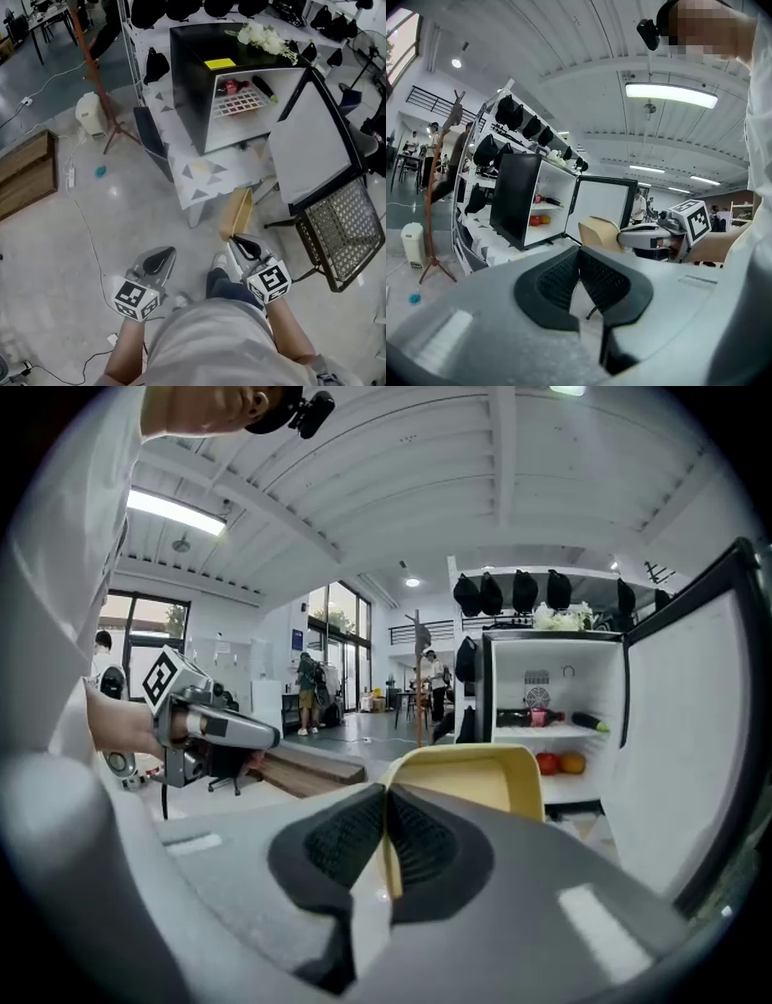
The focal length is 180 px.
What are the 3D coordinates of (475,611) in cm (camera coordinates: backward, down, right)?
(-98.6, -49.1, 53.6)

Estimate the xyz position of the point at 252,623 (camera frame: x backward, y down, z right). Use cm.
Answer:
(-275.1, -125.3, -242.8)

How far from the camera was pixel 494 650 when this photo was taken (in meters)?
0.403

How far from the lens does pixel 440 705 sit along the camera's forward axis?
376.7 centimetres

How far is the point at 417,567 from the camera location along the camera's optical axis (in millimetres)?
4701

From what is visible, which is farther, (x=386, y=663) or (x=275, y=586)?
(x=386, y=663)

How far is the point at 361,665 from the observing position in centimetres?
600.0

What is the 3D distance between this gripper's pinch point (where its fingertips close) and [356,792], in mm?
16

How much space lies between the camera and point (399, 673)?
6094mm

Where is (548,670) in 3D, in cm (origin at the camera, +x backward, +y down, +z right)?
(-50.4, -7.6, 55.3)

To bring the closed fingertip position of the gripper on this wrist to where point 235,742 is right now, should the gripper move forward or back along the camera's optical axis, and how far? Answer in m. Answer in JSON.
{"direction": "forward", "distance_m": 0.052}

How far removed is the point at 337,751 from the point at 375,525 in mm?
2779

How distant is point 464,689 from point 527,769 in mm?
976

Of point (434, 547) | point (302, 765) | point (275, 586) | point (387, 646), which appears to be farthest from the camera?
point (387, 646)

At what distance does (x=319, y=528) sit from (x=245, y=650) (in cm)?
200.7

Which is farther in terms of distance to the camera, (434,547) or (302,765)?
(302,765)

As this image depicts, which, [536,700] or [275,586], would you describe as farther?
[275,586]

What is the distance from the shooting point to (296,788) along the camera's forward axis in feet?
5.337

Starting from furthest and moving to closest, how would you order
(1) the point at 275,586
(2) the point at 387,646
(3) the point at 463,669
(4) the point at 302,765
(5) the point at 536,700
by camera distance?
1. (2) the point at 387,646
2. (1) the point at 275,586
3. (4) the point at 302,765
4. (3) the point at 463,669
5. (5) the point at 536,700

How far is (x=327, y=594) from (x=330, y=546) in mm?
3155

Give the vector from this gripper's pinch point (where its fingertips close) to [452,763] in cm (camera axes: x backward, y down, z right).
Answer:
(-4.0, 0.9, 6.3)

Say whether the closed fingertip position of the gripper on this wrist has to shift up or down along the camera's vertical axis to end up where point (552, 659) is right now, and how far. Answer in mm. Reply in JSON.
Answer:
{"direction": "up", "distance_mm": 166}

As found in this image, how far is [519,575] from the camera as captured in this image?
0.840 metres

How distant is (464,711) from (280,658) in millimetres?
3484

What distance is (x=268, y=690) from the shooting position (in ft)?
8.636

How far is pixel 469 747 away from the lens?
135 millimetres

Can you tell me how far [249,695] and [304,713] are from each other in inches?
43.67
